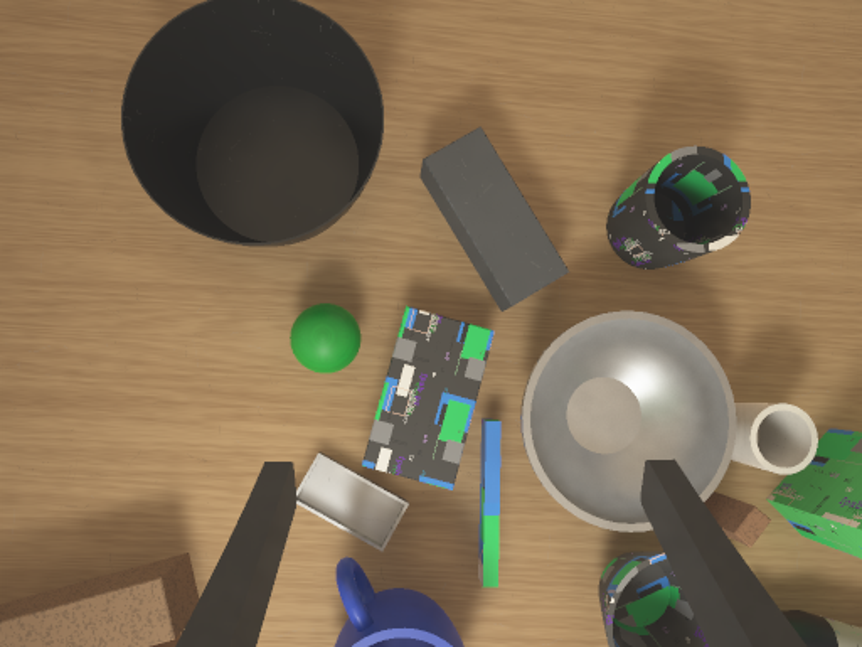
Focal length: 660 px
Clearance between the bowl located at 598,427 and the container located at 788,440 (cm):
0.5 cm
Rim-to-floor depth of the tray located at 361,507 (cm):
0.8 cm
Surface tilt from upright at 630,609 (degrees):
90 degrees
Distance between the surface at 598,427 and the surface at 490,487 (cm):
8.3 cm
